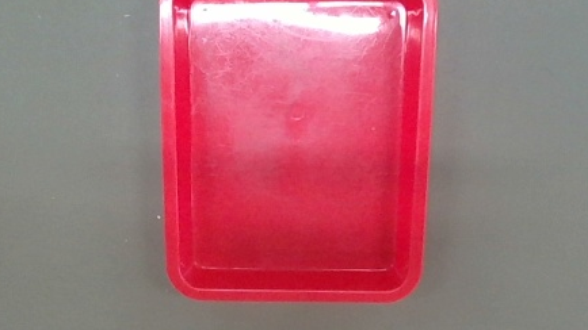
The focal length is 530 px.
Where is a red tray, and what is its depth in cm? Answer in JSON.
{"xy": [300, 135], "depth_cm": 54.6}
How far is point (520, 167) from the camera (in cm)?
55.4
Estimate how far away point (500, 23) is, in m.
0.528
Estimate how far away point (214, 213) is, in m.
0.560
